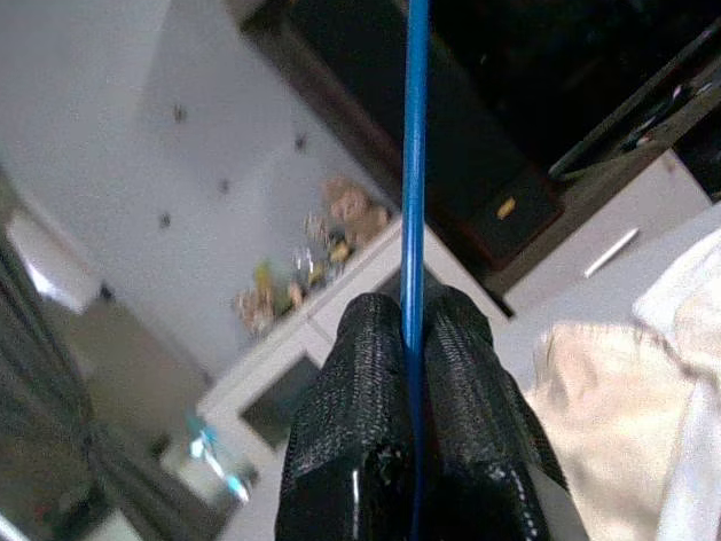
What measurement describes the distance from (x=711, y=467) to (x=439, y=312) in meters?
0.271

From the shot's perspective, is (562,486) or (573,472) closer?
(562,486)

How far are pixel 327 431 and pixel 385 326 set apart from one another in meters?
0.021

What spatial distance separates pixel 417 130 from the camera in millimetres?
88

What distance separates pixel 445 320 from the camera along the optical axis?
0.079 meters

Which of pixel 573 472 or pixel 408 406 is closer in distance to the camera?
pixel 408 406

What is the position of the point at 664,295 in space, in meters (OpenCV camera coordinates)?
(0.311, 0.025, 0.474)

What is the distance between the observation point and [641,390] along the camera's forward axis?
34.6 cm

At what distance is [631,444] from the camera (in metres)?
0.311

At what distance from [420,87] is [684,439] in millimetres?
305

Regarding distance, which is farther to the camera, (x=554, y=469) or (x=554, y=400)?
(x=554, y=400)

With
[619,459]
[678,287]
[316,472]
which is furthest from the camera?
[678,287]

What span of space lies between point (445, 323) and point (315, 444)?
0.099 ft

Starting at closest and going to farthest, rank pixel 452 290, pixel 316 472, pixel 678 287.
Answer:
pixel 316 472 → pixel 452 290 → pixel 678 287

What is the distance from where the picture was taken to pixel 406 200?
0.301ft

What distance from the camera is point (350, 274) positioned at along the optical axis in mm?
1232

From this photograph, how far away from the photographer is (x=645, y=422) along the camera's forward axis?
1.038ft

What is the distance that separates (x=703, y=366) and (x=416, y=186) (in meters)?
0.342

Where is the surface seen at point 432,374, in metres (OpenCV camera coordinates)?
(0.011, 0.016, 0.072)

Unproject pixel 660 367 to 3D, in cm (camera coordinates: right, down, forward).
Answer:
(23.1, 7.4, 35.6)

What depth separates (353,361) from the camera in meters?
0.069

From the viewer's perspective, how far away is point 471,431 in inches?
2.40
